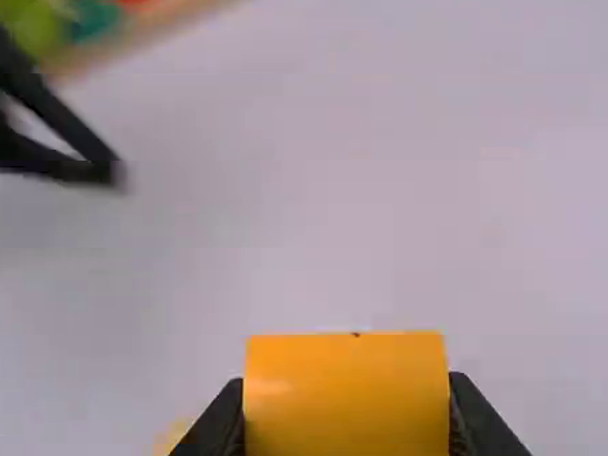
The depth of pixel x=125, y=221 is 36.5 cm.
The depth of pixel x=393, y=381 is 8.4 cm.
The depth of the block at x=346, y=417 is 8.2 cm.
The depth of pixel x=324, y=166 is 34.9 cm.
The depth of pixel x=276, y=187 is 35.0 cm.
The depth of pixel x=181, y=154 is 37.9 cm.
